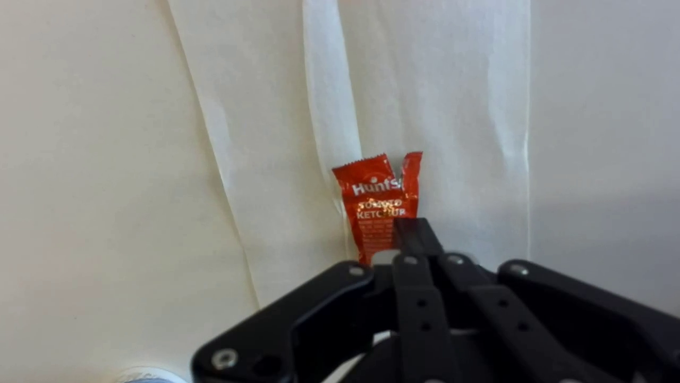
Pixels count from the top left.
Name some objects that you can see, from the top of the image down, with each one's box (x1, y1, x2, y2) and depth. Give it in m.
- white paper sheet: [170, 0, 529, 304], 0.183 m
- red ketchup packet: [333, 152, 422, 264], 0.199 m

